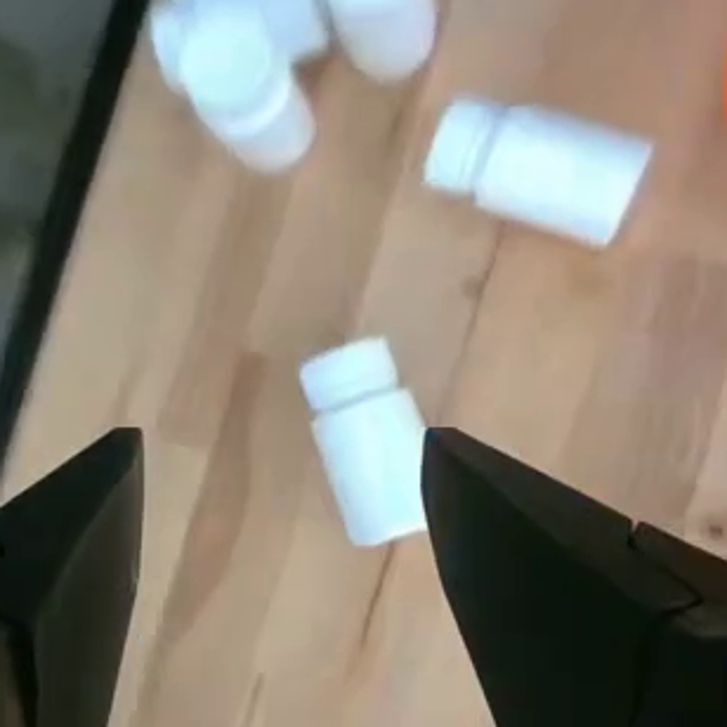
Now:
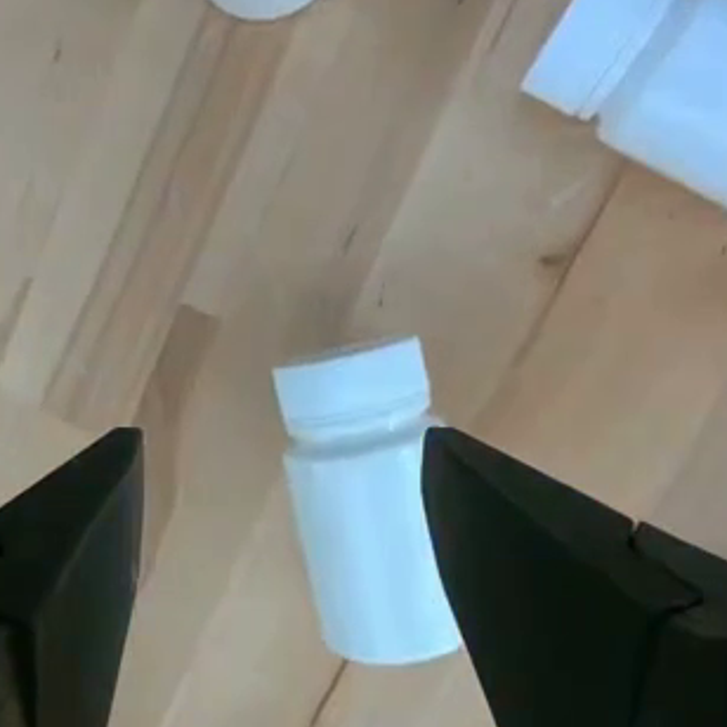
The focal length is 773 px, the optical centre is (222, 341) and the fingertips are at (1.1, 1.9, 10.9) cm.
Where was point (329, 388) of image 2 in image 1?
[331, 372]
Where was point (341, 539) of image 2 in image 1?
[348, 460]
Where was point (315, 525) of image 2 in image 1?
[332, 456]
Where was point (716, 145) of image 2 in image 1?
[532, 195]
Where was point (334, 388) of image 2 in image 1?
[334, 371]
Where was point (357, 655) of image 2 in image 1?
[370, 540]
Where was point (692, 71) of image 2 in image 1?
[513, 157]
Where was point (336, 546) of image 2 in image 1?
[346, 465]
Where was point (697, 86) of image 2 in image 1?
[517, 164]
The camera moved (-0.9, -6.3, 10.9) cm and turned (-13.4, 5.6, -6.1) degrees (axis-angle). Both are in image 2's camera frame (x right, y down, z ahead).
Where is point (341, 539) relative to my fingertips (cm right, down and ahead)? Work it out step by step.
In image 1: (348, 460)
Lens distortion: small
Without the rotation = (348, 460) rotated by (13.4, -5.6, 6.1) degrees = (267, 287)
Shift in y = 287 - 539 = -252 px
Pixels from centre = 287 - 341 = -54 px
Depth = (focal length × move down - pixels from centre × move ahead) / shift = (773 × (-6.3) - (-54) × 10.9) / (-252) = (-4869.9 - (-588.6)) / (-252) = -4281.3 / (-252) = 17.0 cm
Right of the camera = (x - centre x) × depth / focal length = (341 - 222) × 17.0 / 773 = 2.6 cm
Down from the camera = (y - centre y) × depth / focal length = (539 - 341) × 17.0 / 773 = 4.4 cm
From the fingertips = (right, down, depth) - fingertips = (2.6, 4.4, 17.0) - (1.1, 1.9, 10.9) = (1.5, 2.5, 6.1) cm
Between the fingers? no
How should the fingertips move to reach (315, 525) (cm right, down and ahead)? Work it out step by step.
In image 1: (332, 456)
Lens distortion: small
Without the rotation = (332, 456) rotated by (13.4, -5.6, 6.1) degrees = (252, 281)
Shift in y = 281 - 525 = -244 px
Pixels from centre = 281 - 341 = -60 px
Depth = (focal length × move down - pixels from centre × move ahead) / shift = (773 × (-6.3) - (-60) × 10.9) / (-244) = (-4869.9 - (-654)) / (-244) = -4215.9 / (-244) = 17.3 cm
Right of the camera = (x - centre x) × depth / focal length = (315 - 222) × 17.3 / 773 = 2.1 cm
Down from the camera = (y - centre y) × depth / focal length = (525 - 341) × 17.3 / 773 = 4.1 cm
From the fingertips = (right, down, depth) - fingertips = (2.1, 4.1, 17.3) - (1.1, 1.9, 10.9) = (1.0, 2.2, 6.4) cm
Between the fingers? no
